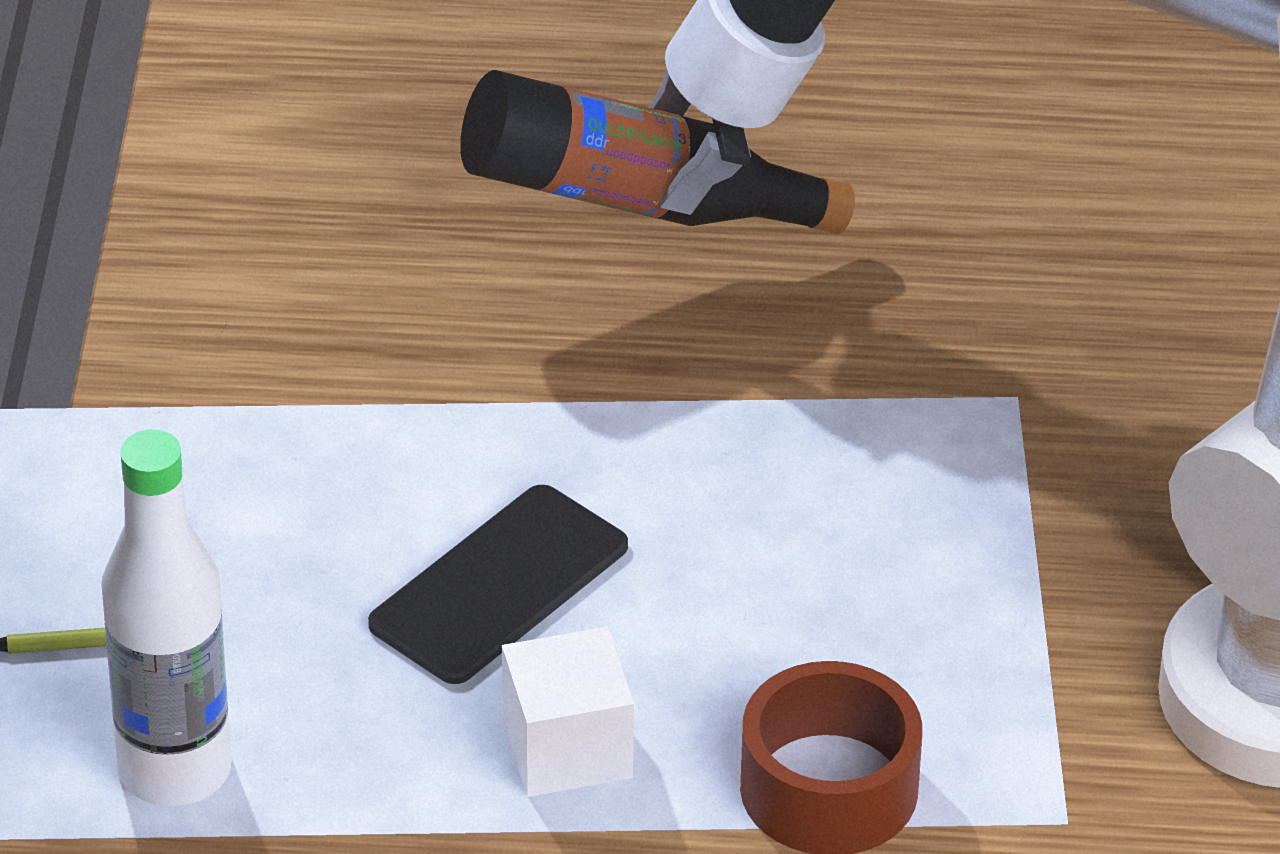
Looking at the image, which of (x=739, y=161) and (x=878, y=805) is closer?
(x=878, y=805)

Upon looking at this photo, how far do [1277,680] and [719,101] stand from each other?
0.454 metres

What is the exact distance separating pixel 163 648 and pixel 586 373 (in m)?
0.412

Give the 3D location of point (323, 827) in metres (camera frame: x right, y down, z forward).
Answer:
(-0.165, 0.209, 2.705)

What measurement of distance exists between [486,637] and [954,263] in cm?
41.0

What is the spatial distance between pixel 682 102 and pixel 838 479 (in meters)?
0.240

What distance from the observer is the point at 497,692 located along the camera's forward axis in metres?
2.775

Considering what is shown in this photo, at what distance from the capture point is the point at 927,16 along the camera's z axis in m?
3.186

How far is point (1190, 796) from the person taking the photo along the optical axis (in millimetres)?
2728

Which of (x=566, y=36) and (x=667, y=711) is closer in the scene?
(x=667, y=711)

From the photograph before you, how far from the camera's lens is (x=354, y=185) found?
306.8 cm

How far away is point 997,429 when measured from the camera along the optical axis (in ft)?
9.596

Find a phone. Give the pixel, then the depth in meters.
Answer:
(497, 583), 2.822 meters

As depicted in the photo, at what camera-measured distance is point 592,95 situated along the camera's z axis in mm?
2920

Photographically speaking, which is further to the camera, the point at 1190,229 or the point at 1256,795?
the point at 1190,229

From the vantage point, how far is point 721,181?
2.936m

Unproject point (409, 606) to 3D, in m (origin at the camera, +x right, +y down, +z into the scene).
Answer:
(-0.125, 0.097, 2.809)

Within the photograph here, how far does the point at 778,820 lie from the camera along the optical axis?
2690 millimetres

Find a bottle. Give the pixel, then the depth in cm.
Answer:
(626, 157), 291.0 cm
